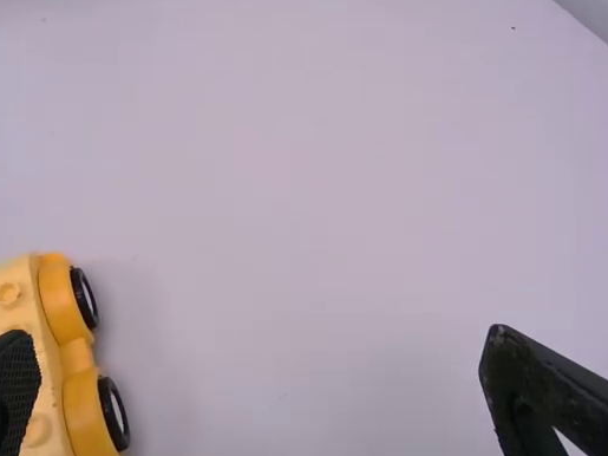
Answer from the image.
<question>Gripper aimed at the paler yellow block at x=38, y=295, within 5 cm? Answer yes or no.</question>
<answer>no</answer>
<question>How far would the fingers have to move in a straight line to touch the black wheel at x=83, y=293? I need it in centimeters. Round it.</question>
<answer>approx. 11 cm</answer>
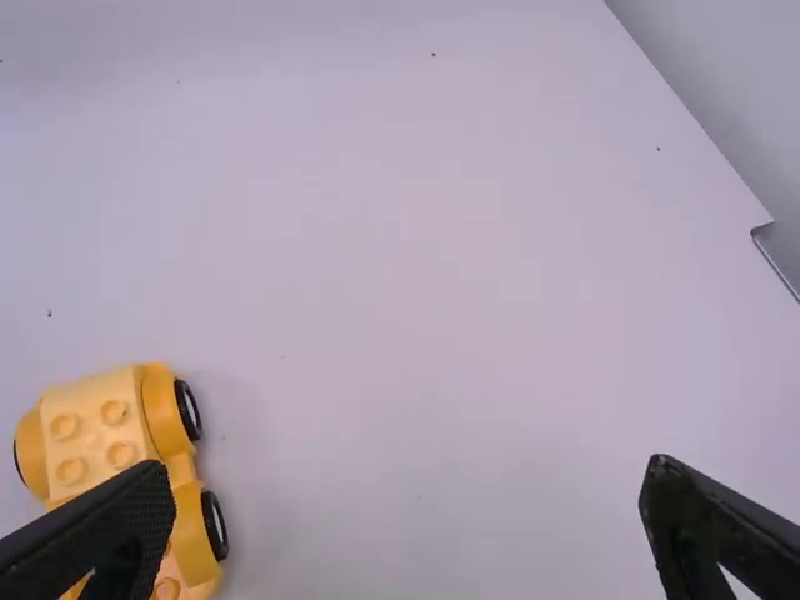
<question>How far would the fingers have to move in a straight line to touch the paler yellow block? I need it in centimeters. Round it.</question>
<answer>approx. 14 cm</answer>
